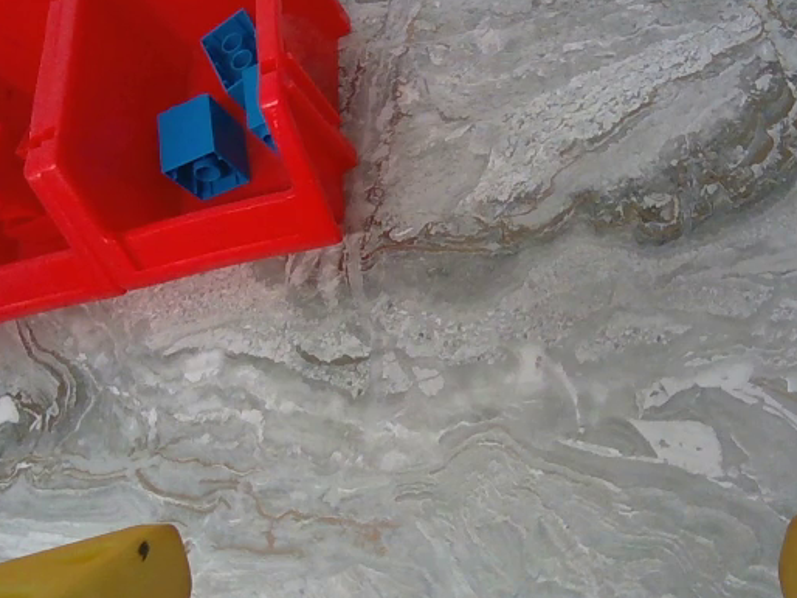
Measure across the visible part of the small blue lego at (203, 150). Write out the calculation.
Real span ~ 4.8 cm
Edges: (183, 104), (221, 192)
Apparent span = sqrt((221 - 183)**2 + (192 - 104)**2) = 96 px
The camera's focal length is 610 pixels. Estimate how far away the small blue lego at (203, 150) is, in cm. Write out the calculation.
Depth = focal length * real span / apparent span = 610 * 4.8 / 96 = 30.5 cm
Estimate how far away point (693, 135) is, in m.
0.270
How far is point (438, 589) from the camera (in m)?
0.246
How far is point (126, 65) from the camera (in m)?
0.313
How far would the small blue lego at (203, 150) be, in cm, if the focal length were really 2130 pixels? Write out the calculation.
Depth = focal length * real span / apparent span = 2130 * 4.8 / 96 = 106.5 cm
